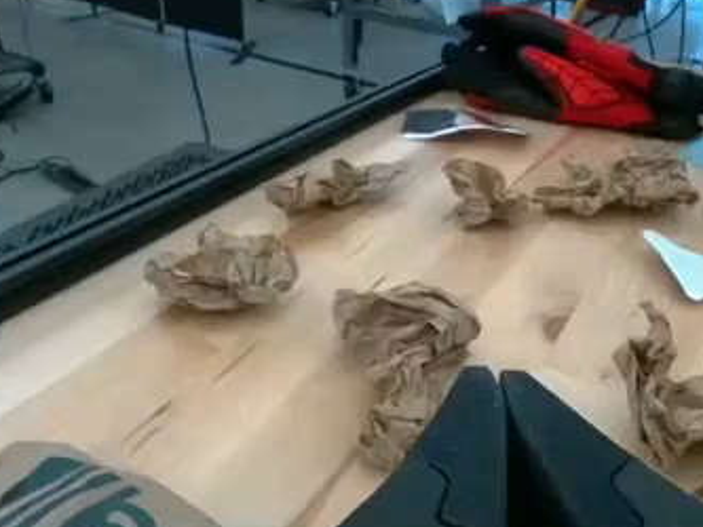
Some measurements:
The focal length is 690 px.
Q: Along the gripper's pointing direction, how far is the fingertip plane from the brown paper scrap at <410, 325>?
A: ~0.183 metres
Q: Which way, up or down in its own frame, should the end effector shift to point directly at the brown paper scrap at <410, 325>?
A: down
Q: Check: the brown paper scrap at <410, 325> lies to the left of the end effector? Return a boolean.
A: true
